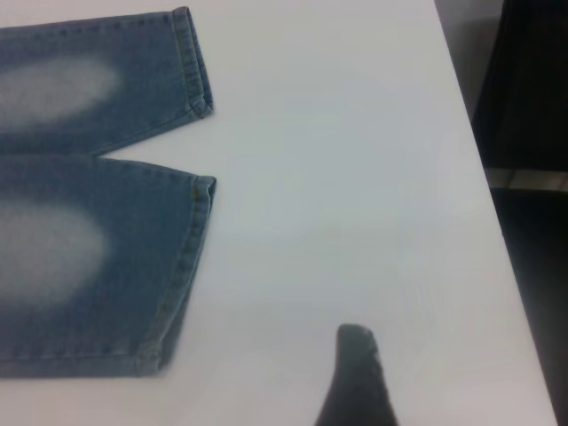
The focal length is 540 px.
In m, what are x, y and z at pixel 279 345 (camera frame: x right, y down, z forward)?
(0.000, 0.097, 0.411)

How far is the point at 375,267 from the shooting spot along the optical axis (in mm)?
440

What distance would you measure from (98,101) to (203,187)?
0.519ft

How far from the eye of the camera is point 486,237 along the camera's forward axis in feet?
1.47

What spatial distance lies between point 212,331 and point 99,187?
0.578 ft

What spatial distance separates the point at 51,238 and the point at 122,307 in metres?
0.10

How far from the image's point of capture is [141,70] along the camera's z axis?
57.1cm

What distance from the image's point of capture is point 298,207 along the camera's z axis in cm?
47.5

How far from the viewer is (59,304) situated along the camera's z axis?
0.44 m

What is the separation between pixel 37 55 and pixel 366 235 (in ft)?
1.34

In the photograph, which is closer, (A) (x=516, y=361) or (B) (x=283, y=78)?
(A) (x=516, y=361)

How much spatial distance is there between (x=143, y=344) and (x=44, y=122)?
0.860ft

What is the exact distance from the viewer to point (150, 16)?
0.62 meters

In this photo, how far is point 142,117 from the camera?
0.54 metres

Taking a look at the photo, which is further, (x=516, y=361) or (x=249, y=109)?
(x=249, y=109)

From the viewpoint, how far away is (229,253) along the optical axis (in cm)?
45.5

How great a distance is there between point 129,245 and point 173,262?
4.4 cm

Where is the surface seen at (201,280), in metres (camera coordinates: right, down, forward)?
(-0.064, 0.052, 0.443)

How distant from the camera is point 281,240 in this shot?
0.46m

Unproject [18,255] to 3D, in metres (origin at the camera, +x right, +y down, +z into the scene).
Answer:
(-0.223, 0.032, 0.465)
